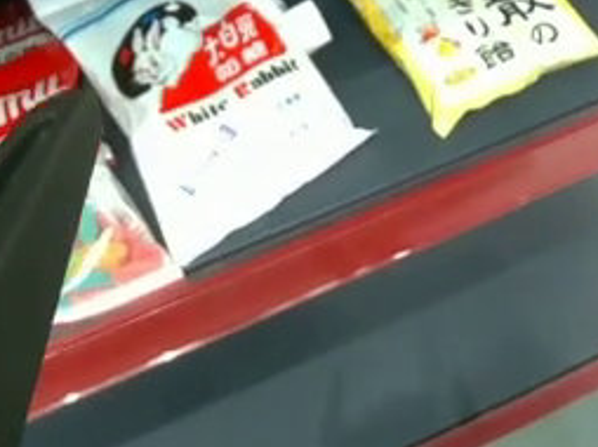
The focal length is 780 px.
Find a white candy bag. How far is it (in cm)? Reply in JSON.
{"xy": [154, 3], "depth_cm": 49.1}
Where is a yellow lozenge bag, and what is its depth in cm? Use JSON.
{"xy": [474, 22], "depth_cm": 50.4}
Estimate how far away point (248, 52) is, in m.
0.473
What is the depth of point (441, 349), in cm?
81.3
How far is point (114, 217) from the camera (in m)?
0.436
